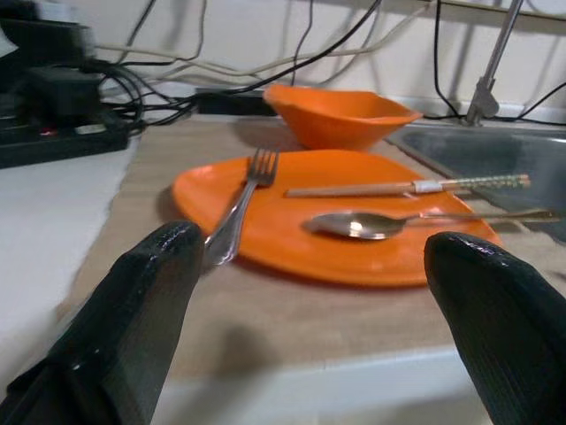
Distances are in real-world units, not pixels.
Straight-line distance, pixel (306, 379) to pixel (267, 338): 2.5 centimetres.
The distance between the lens and pixel (118, 190) is 28.9 centimetres.
From where the picture was taken, pixel (96, 241) is about 21.7 centimetres away.
From the lens, pixel (267, 338) is about 16.2 centimetres away.
In camera coordinates, pixel (77, 53) has a depth of 46.2 centimetres.
Comparing how far pixel (306, 379) and pixel (150, 220) are from the camera, the nearer is pixel (306, 379).
The depth of pixel (390, 359) is 15.9 centimetres.
